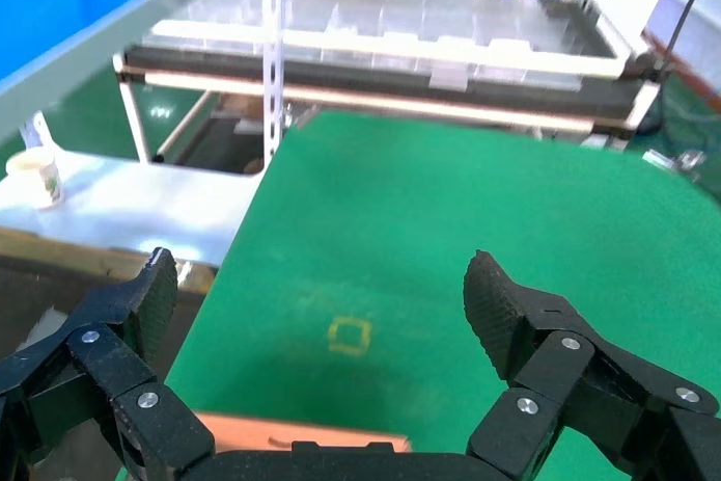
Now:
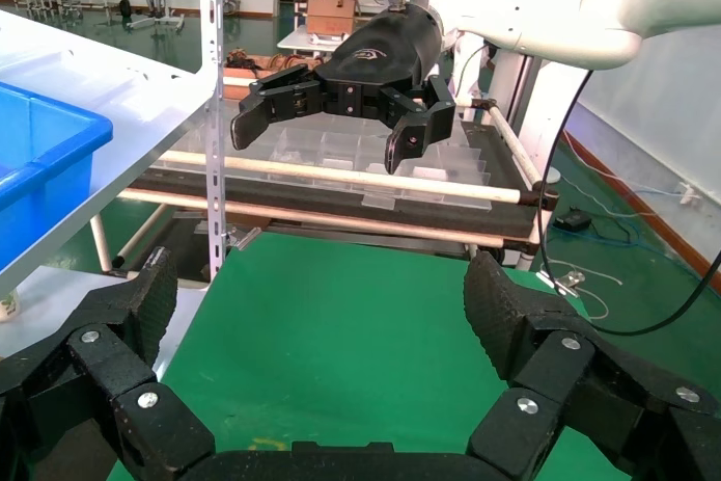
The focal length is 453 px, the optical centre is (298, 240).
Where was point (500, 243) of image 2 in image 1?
[589, 128]
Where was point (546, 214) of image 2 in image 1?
[651, 90]
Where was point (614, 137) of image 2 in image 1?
[703, 27]
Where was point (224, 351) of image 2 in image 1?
[292, 230]
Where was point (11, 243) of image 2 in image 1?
[58, 25]
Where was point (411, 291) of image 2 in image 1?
[497, 171]
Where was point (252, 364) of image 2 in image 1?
[324, 242]
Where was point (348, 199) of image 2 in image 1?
[413, 79]
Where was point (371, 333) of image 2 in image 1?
[456, 214]
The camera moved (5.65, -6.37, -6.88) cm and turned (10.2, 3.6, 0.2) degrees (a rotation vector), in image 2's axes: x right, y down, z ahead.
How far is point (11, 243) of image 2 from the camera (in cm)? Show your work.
Match in image 1: (58, 25)
Lens distortion: small
With the camera's turn undone = (58, 25) rotated by (-10.2, -3.6, -0.2) degrees = (37, 112)
Parallax in y = 112 - 243 = -131 px
Pixels from centre = 112 - 240 = -128 px
Depth = (focal length * move down - pixels from centre * move ahead) / parallax = (453 * (-6.37) - (-128) * (-6.88)) / (-131) = (-2885.61 - 880.64) / (-131) = -3766.25 / (-131) = 28.8 cm
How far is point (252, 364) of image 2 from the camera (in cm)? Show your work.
Match in image 1: (324, 242)
Lens distortion: small
With the camera's turn undone = (324, 242) rotated by (-10.2, -3.6, -0.2) degrees = (296, 323)
Parallax in x = 296 - 252 = 44 px
Pixels from centre = 296 - 298 = -2 px
Depth = (focal length * move right - pixels from centre * move ahead) / parallax = (453 * 5.65 - (-2) * (-6.88)) / 44 = (2559.45 - 13.76) / 44 = 2545.69 / 44 = 57.9 cm
